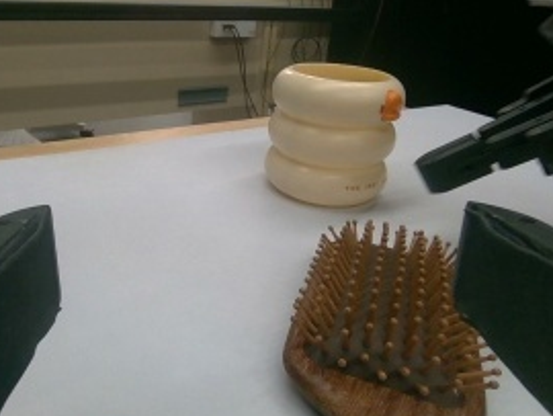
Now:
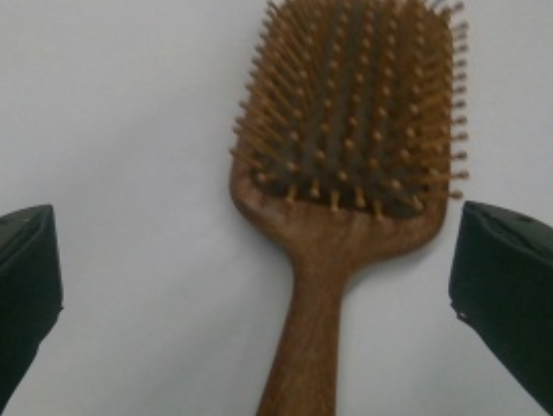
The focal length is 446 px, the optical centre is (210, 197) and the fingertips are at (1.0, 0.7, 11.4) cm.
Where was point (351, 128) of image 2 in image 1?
[392, 324]
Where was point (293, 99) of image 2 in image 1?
[344, 298]
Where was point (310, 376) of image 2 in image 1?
out of view
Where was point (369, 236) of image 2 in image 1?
[415, 415]
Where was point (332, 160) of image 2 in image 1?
[378, 343]
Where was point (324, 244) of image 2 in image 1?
[372, 413]
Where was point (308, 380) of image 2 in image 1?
out of view
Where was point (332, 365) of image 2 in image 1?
out of view
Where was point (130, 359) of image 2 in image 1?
out of view
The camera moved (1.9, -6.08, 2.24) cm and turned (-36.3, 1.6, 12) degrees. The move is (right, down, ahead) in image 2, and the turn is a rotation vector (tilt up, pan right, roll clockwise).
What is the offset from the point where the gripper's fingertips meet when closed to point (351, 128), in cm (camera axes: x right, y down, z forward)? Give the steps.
Match in image 1: (392, 324)
Lens distortion: small
Without the rotation = (392, 324) rotated by (36.3, -1.6, -12) degrees = (379, -9)
Disparity in y = -9 - 128 = -137 px
Pixels from centre = -9 - 197 = -206 px
Depth = (focal length × move down - pixels from centre × move ahead) / disparity = (446 × (-6.08) - (-206) × 2.24) / (-137) = (-2711.68 - (-461.44)) / (-137) = -2250.24 / (-137) = 16.4 cm
Right of the camera = (x - centre x) × depth / focal length = (351 - 210) × 16.4 / 446 = 5.2 cm
Down from the camera = (y - centre y) × depth / focal length = (128 - 197) × 16.4 / 446 = -2.5 cm
Offset = (right, down, depth) - fingertips = (5.2, -2.5, 16.4) - (1.0, 0.7, 11.4) = (4.2, -3.2, 5.0) cm
Would the fingertips close on that exact spot? no
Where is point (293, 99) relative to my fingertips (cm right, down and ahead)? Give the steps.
Match in image 1: (344, 298)
Lens distortion: small
Without the rotation = (344, 298) rotated by (36.3, -1.6, -12) degrees = (328, -28)
Disparity in y = -28 - 99 = -127 px
Pixels from centre = -28 - 197 = -225 px
Depth = (focal length × move down - pixels from centre × move ahead) / disparity = (446 × (-6.08) - (-225) × 2.24) / (-127) = (-2711.68 - (-504)) / (-127) = -2207.68 / (-127) = 17.4 cm
Right of the camera = (x - centre x) × depth / focal length = (293 - 210) × 17.4 / 446 = 3.2 cm
Down from the camera = (y - centre y) × depth / focal length = (99 - 197) × 17.4 / 446 = -3.8 cm
Offset = (right, down, depth) - fingertips = (3.2, -3.8, 17.4) - (1.0, 0.7, 11.4) = (2.2, -4.5, 6.0) cm
Would the fingertips close on that exact spot? no
